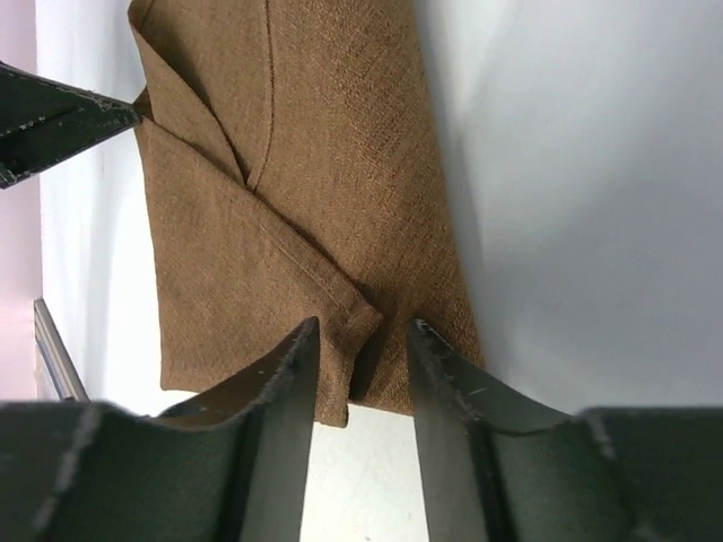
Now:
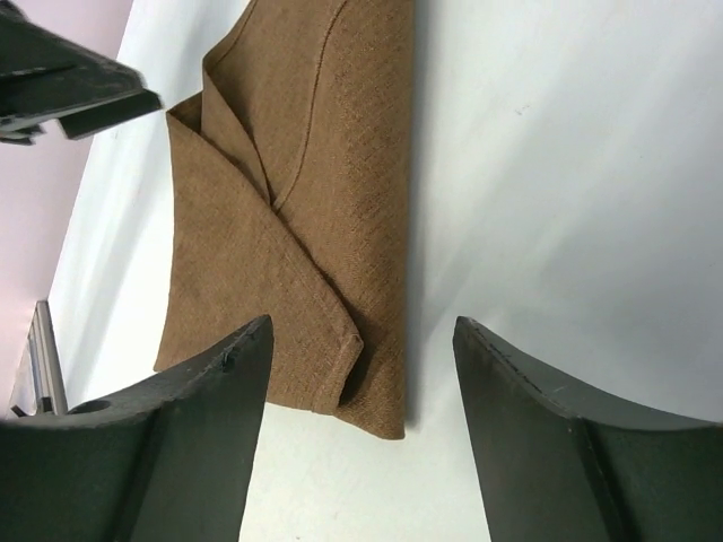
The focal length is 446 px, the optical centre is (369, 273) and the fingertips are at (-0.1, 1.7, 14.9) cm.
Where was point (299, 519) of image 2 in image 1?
[367, 519]
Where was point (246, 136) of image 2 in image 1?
[199, 101]
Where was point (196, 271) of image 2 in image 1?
[171, 269]
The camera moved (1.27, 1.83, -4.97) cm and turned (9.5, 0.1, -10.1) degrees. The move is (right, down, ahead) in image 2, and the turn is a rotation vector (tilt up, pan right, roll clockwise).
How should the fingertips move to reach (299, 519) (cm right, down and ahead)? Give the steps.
Match in image 1: (367, 519)
Lens distortion: small
Without the rotation = (367, 519) rotated by (-9.5, -0.1, 10.1) degrees = (311, 621)
Disparity in y = 621 - 519 = 102 px
Pixels from centre = 621 - 273 = 348 px
Depth = (focal length · move down - pixels from centre · move ahead) / disparity = (446 · 1.83 - 348 · (-4.97)) / 102 = (816.18 - (-1729.56)) / 102 = 2545.74 / 102 = 25.0 cm
Right of the camera ≈ -4.0 cm
Down from the camera ≈ 14.0 cm
From the fingertips = (right, down, depth) - fingertips = (-4.0, 14.0, 25.0) - (-0.1, 1.7, 14.9) = (-3.9, 12.3, 10.1) cm
Is that point where the fingertips would close? no
